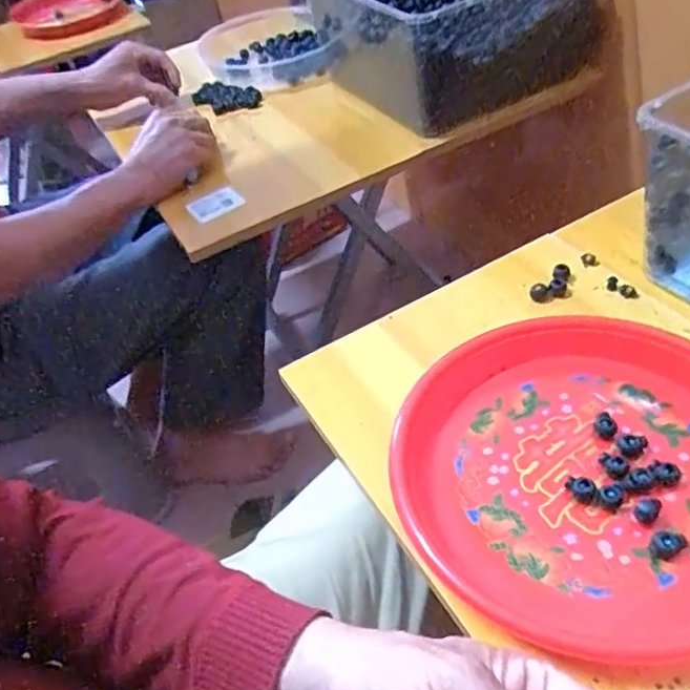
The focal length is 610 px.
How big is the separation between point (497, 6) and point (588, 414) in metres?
0.526

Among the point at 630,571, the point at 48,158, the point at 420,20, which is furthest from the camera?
the point at 48,158

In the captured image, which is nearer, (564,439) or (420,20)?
(564,439)

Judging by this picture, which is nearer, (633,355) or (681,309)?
(633,355)

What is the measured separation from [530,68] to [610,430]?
22.84 inches

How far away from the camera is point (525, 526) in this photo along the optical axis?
1.249 ft

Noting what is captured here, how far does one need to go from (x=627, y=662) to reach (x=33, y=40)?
1.431 metres

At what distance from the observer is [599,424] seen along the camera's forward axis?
1.384 ft

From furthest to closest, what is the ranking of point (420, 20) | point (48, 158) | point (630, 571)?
point (48, 158) > point (420, 20) > point (630, 571)

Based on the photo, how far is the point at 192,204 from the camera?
72.6 centimetres

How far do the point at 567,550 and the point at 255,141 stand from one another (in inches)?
25.74

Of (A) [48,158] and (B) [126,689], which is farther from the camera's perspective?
(A) [48,158]

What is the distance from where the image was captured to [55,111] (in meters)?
0.911

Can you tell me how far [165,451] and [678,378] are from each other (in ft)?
2.831

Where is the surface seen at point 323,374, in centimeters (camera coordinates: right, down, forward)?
(-1.7, 2.6, 52.5)

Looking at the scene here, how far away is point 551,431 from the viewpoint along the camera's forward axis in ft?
1.418

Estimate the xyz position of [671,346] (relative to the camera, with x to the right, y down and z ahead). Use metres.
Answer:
(0.241, 0.001, 0.443)

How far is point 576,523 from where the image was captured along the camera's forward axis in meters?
0.377

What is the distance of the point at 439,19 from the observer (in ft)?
2.287

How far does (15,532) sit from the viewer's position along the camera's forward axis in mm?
325

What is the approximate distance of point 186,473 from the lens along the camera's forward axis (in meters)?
1.073

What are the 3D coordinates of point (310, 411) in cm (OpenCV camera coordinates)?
(-2.9, 5.7, 51.5)

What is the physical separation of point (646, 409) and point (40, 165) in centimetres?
96.3
